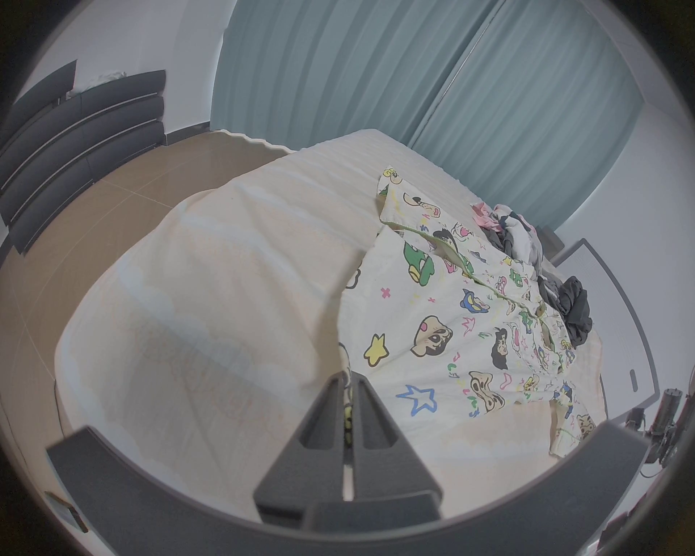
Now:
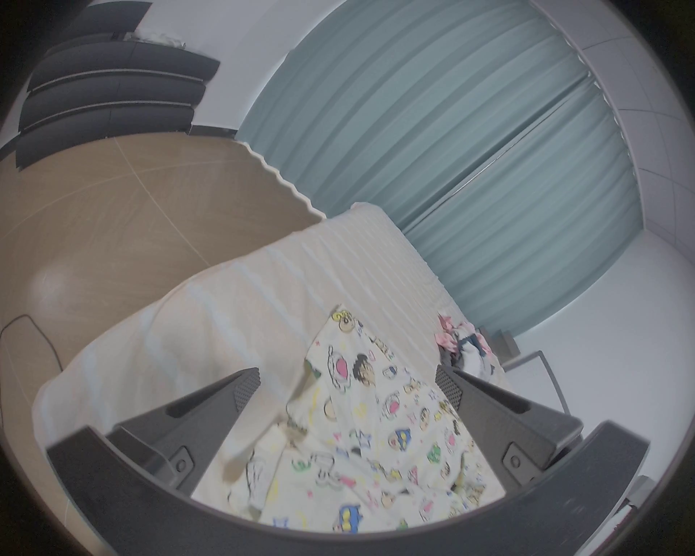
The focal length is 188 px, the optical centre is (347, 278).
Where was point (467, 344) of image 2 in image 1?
[509, 219]
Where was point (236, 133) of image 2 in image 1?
[209, 124]
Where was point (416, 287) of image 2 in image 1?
[439, 183]
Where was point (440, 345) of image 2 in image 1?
[482, 227]
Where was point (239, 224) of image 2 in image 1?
hidden
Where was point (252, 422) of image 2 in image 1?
[308, 259]
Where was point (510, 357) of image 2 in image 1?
[556, 251]
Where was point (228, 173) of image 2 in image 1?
[219, 157]
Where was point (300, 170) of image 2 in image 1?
[284, 128]
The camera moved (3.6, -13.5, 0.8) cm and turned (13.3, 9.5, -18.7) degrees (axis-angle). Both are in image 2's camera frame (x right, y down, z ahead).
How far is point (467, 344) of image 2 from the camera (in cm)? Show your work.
In image 1: (509, 219)
Lens distortion: too large to triangulate
Depth by eye: about 55.7 cm
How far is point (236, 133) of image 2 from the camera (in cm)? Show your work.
In image 1: (209, 124)
Lens distortion: too large to triangulate
Depth by eye: about 126.3 cm
